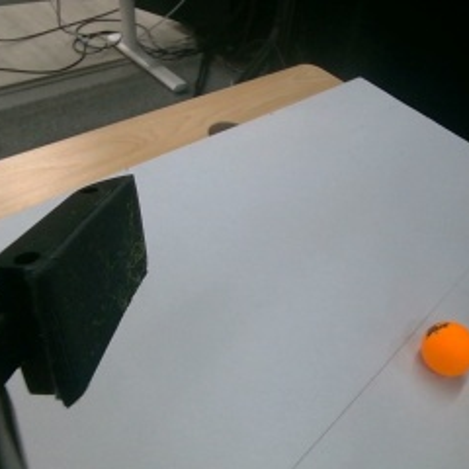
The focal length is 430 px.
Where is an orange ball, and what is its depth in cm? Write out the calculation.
Pixel: (450, 344)
Edge pixels: (430, 368), (468, 331)
Apparent span = sqrt((468 - 430)**2 + (368 - 331)**2) = 53 px
Physical span ~ 3.9 cm
Distance = focal length * physical span / apparent span = 430 * 3.9 / 53 = 31.6 cm
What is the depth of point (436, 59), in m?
1.30
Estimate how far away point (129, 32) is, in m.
1.86
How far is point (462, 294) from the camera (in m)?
0.39
